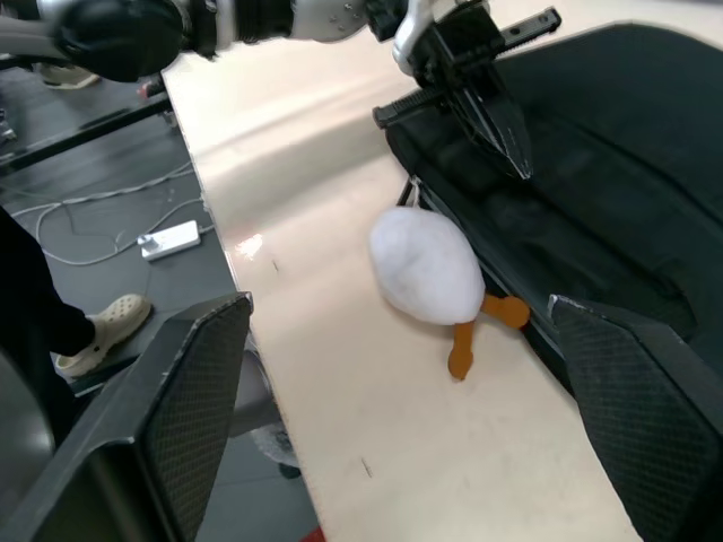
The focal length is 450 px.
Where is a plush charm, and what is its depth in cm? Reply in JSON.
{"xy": [427, 273], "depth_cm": 26.0}
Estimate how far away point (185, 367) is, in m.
0.068
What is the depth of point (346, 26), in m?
0.320
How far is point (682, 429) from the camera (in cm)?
6.2
